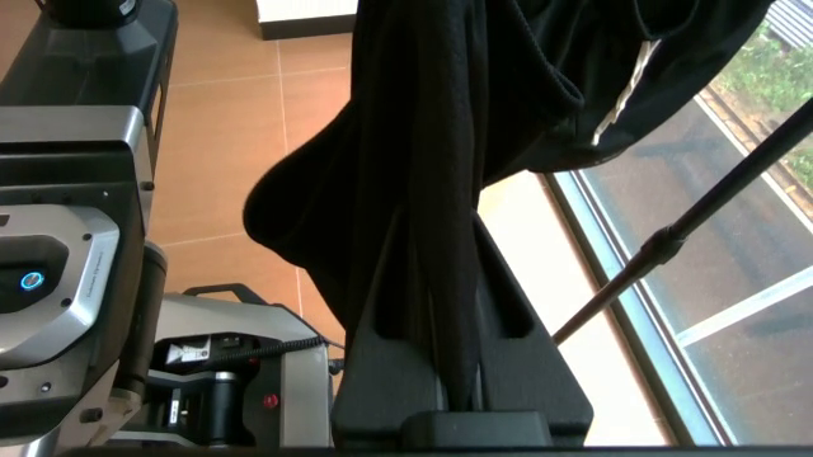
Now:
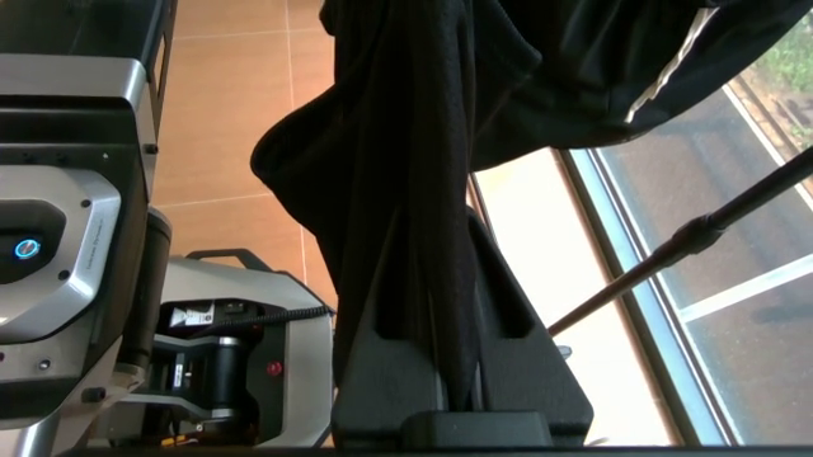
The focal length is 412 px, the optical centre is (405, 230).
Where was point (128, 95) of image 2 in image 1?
[128, 138]
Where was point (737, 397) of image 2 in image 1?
[736, 412]
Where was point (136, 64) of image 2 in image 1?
[135, 110]
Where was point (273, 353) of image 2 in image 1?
[269, 386]
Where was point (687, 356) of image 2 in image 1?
[684, 372]
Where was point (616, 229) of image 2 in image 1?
[604, 249]
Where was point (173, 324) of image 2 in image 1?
[169, 360]
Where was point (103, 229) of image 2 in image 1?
[103, 260]
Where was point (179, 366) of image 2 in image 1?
[175, 402]
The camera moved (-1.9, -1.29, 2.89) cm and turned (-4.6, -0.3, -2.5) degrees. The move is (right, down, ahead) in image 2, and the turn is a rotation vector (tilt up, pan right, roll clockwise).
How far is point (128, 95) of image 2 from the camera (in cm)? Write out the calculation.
Same point in image 1: (128, 138)
Lens distortion: small
Corrected for the turn = (128, 138) rotated by (4.6, 0.3, 2.5) degrees = (130, 91)
Parallax in y = 91 − 95 = -4 px, too small to triangulate
Estimated depth ≈ 36.2 cm
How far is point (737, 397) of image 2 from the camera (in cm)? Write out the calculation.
Same point in image 1: (736, 412)
Lens distortion: small
Corrected for the turn = (736, 412) rotated by (4.6, 0.3, 2.5) degrees = (721, 388)
Parallax in x = 721 − 737 = -16 px
Pixels from centre = 721 − 405 = 316 px
Depth = (focal length × move right − pixels from centre × move ahead) ÷ parallax = (412 × (-1.9) − 316 × 2.89) ÷ (-16) = (-782.8 − 913.24) ÷ (-16) = -1696.04 ÷ (-16) = 106.0 cm
